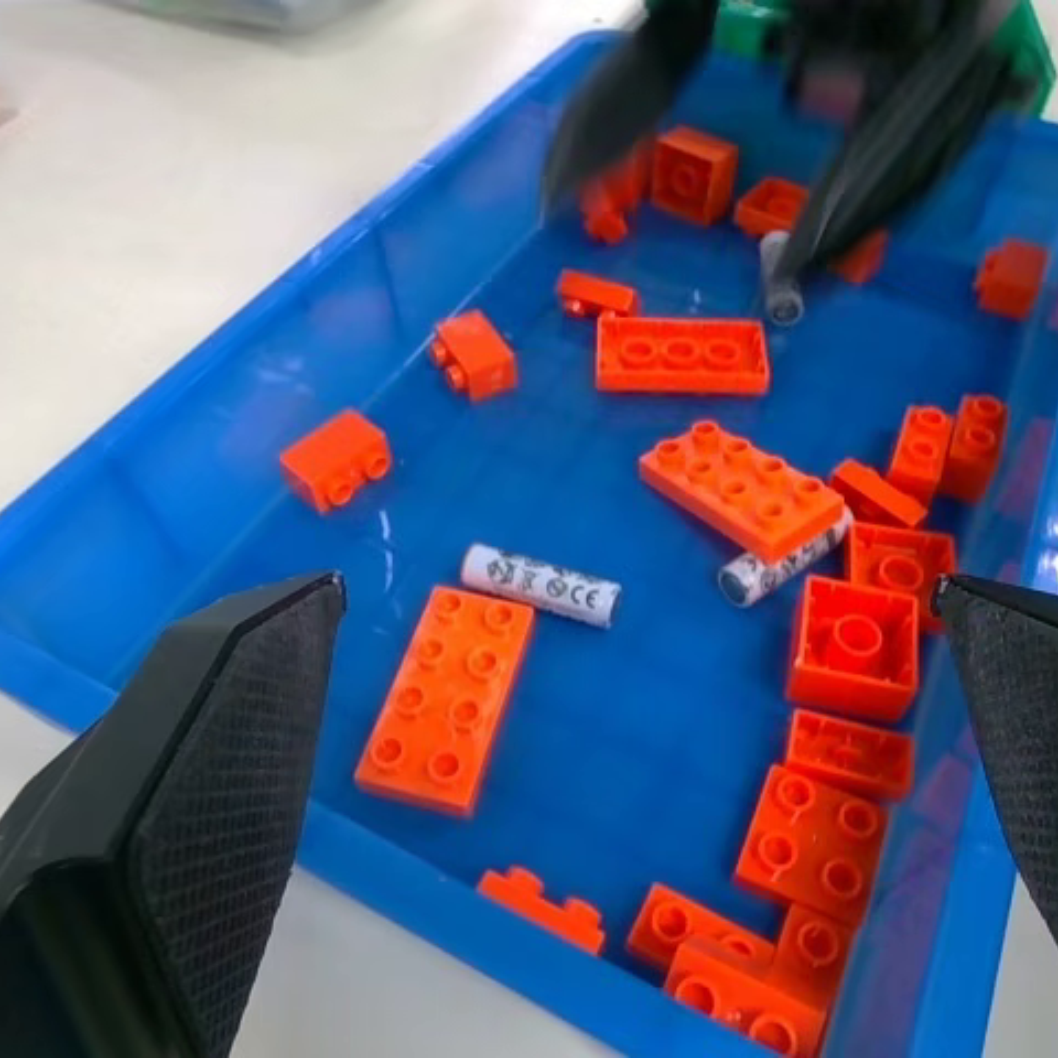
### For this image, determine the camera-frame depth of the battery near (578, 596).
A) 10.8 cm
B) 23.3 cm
B)

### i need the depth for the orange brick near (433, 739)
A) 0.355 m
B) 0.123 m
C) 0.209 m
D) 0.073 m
C)

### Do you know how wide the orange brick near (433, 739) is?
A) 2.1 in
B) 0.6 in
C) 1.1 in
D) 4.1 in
C)

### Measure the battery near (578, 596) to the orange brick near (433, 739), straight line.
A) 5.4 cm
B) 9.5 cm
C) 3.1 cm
A)

